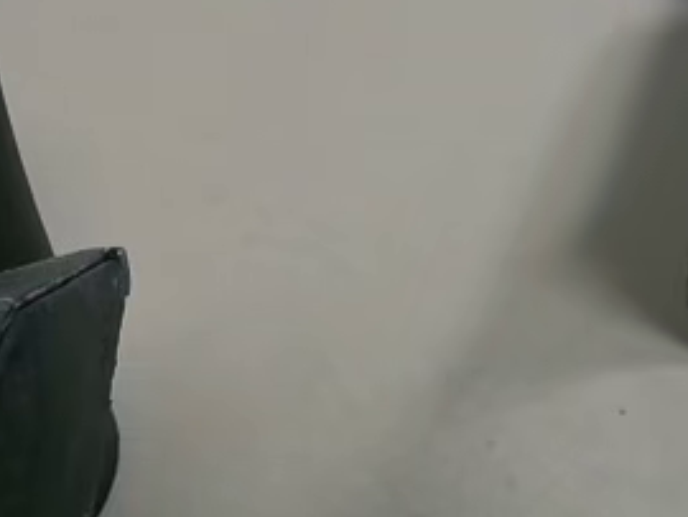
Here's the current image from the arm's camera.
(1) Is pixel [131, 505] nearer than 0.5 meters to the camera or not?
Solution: yes
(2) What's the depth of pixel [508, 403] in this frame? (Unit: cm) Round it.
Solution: ~22 centimeters
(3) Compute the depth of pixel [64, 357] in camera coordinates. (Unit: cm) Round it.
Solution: ~9 centimeters
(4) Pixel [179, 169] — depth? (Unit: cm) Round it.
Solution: ~27 centimeters
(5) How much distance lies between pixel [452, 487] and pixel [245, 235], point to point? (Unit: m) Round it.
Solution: ~0.08 meters
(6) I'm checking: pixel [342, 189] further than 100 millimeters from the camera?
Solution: yes
